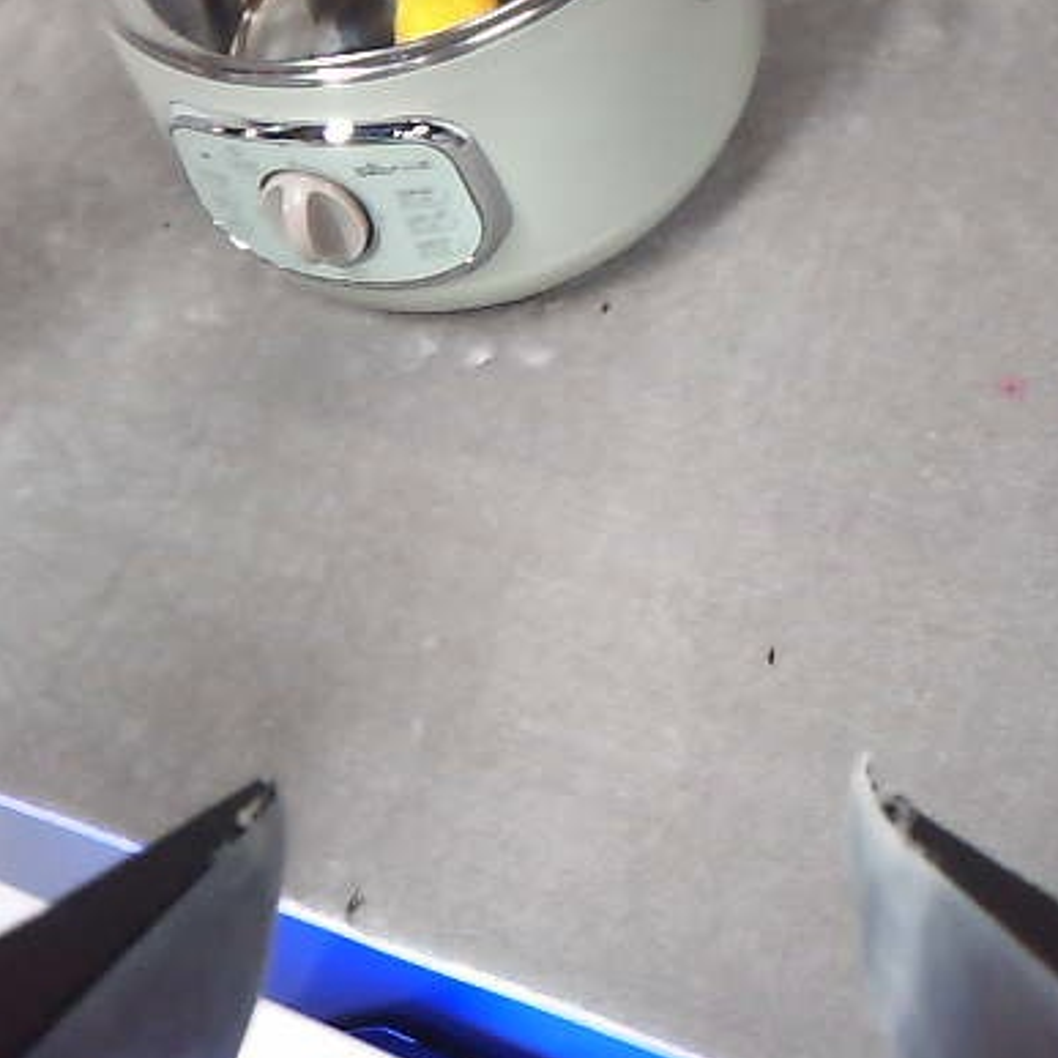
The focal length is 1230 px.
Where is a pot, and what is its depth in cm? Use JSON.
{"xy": [427, 110], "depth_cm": 38.9}
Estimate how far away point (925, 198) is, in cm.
48.0
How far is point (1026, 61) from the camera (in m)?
0.498
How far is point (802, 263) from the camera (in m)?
0.479
